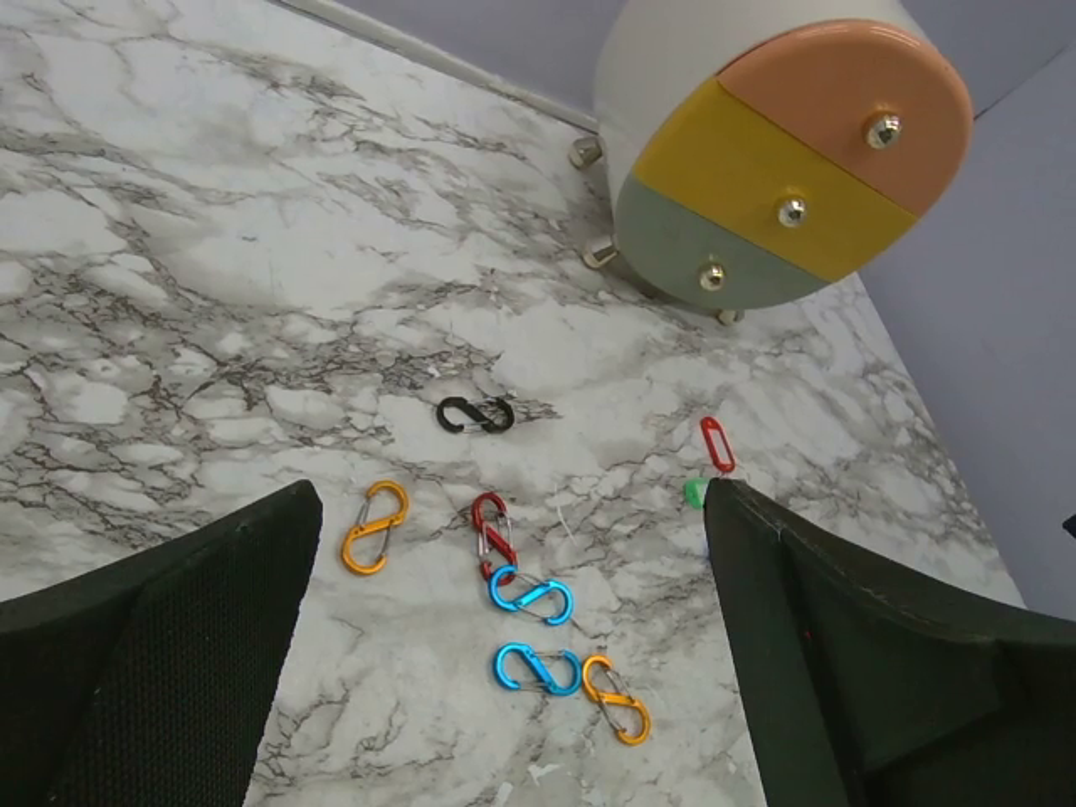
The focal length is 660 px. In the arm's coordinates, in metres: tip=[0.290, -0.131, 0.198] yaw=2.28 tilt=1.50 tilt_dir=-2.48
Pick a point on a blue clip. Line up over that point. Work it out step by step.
Blue clip: pixel (525, 651)
Where the gripper would land: (292, 671)
Error right in the picture ≈ 0.112 m
Error up in the picture ≈ 0.023 m
Picture right, in the arm's axes = (cos(yaw), sin(yaw)) = (cos(2.28), sin(2.28)) = (-0.651, 0.759)
Picture up, in the arm's axes = (-sin(yaw), cos(yaw)) = (-0.759, -0.651)
Move = error right × picture right + error up × picture up = 0.112 × (-0.651, 0.759) + 0.023 × (-0.759, -0.651) = (-0.090, 0.070) m
Target = tip + move = (0.290, -0.131) + (-0.090, 0.070) = (0.200, -0.061) m
Distance to move = √((-0.090)² + 0.070²) = 0.114 m
Already lined up (within 0.02 m)? 0.114 ≥ 0.02, so no
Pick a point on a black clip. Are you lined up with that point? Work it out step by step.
Black clip: pixel (483, 421)
Where the gripper would land: (292, 671)
Error right in the picture ≈ 0.080 m
Error up in the picture ≈ 0.151 m
Picture right, in the arm's axes = (cos(yaw), sin(yaw)) = (cos(2.28), sin(2.28)) = (-0.651, 0.759)
Picture up, in the arm's axes = (-sin(yaw), cos(yaw)) = (-0.759, -0.651)
Move = error right × picture right + error up × picture up = 0.080 × (-0.651, 0.759) + 0.151 × (-0.759, -0.651) = (-0.167, -0.038) m
Target = tip + move = (0.290, -0.131) + (-0.167, -0.038) = (0.123, -0.169) m
Distance to move = √((-0.167)² + (-0.038)²) = 0.171 m
Lined up (within 0.02 m)? 0.171 ≥ 0.02, so no
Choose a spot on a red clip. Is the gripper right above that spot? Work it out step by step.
Red clip: pixel (708, 424)
Where the gripper would land: (292, 671)
Error right in the picture ≈ 0.276 m
Error up in the picture ≈ 0.218 m
Picture right, in the arm's axes = (cos(yaw), sin(yaw)) = (cos(2.28), sin(2.28)) = (-0.651, 0.759)
Picture up, in the arm's axes = (-sin(yaw), cos(yaw)) = (-0.759, -0.651)
Move = error right × picture right + error up × picture up = 0.276 × (-0.651, 0.759) + 0.218 × (-0.759, -0.651) = (-0.345, 0.068) m
Target = tip + move = (0.290, -0.131) + (-0.345, 0.068) = (-0.055, -0.063) m
Distance to move = √((-0.345)² + 0.068²) = 0.352 m
Lined up (within 0.02 m)? 0.352 ≥ 0.02, so no
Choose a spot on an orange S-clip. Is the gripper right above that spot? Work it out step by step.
Orange S-clip: pixel (382, 525)
Where the gripper would land: (292, 671)
Error right in the picture ≈ 0.028 m
Error up in the picture ≈ 0.073 m
Picture right, in the arm's axes = (cos(yaw), sin(yaw)) = (cos(2.28), sin(2.28)) = (-0.651, 0.759)
Picture up, in the arm's axes = (-sin(yaw), cos(yaw)) = (-0.759, -0.651)
Move = error right × picture right + error up × picture up = 0.028 × (-0.651, 0.759) + 0.073 × (-0.759, -0.651) = (-0.074, -0.026) m
Target = tip + move = (0.290, -0.131) + (-0.074, -0.026) = (0.216, -0.157) m
Distance to move = √((-0.074)² + (-0.026)²) = 0.078 m
Lined up (within 0.02 m)? 0.078 ≥ 0.02, so no
